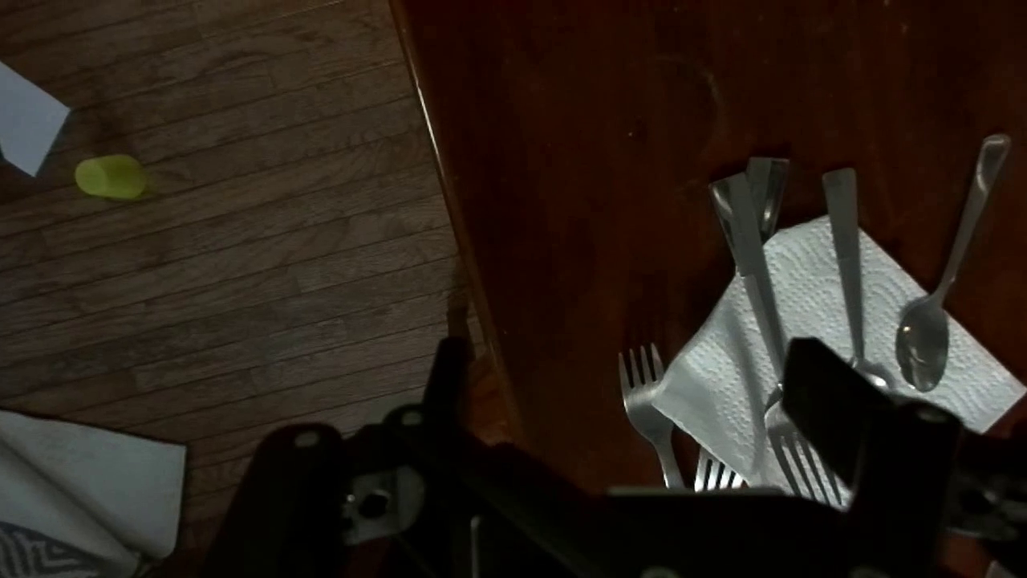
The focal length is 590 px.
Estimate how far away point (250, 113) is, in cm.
104.4
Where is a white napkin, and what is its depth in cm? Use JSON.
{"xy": [91, 480], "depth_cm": 121.1}
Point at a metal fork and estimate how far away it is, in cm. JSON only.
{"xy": [639, 374], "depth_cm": 31.7}
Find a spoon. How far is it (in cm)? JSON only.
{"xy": [921, 338], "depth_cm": 30.4}
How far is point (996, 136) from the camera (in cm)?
29.0
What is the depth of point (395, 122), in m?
1.040
